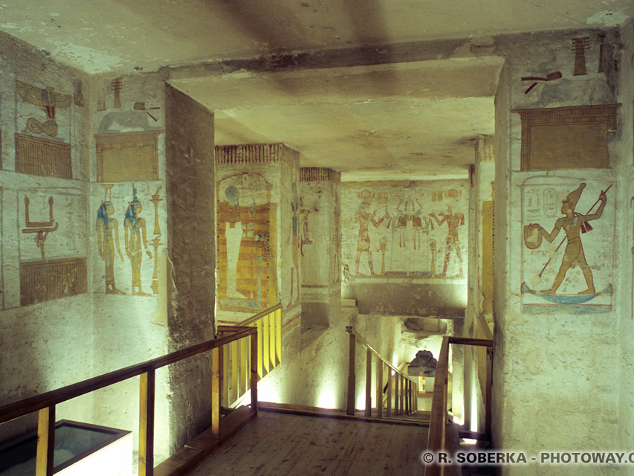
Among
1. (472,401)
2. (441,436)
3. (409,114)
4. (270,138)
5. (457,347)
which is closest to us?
(441,436)

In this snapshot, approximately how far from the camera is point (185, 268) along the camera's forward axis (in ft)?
10.8

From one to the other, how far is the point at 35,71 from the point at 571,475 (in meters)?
4.32

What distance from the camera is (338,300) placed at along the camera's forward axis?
8686mm

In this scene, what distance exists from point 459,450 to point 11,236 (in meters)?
3.35

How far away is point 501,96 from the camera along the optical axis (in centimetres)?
284

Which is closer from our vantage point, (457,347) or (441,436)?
(441,436)

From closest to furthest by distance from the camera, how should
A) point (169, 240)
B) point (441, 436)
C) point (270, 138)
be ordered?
1. point (441, 436)
2. point (169, 240)
3. point (270, 138)

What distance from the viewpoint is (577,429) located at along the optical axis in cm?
247

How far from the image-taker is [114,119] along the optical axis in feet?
10.7

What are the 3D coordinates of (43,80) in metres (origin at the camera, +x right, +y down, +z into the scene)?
(-1.91, -1.10, 2.95)

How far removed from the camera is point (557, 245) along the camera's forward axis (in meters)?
2.50

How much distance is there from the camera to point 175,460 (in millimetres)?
2788

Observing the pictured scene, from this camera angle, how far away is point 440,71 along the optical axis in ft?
9.22

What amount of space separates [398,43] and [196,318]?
2.58 m

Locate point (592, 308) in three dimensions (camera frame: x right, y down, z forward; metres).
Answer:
(1.67, 0.43, 2.46)

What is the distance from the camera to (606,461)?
93.8 inches

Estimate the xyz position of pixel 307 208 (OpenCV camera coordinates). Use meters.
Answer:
(-0.19, -0.59, 8.30)

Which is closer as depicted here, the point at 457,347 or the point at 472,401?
the point at 472,401

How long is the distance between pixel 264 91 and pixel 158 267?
5.22 feet

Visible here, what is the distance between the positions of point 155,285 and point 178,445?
122cm

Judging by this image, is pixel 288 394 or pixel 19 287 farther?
pixel 288 394

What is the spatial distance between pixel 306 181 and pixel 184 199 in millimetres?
5169
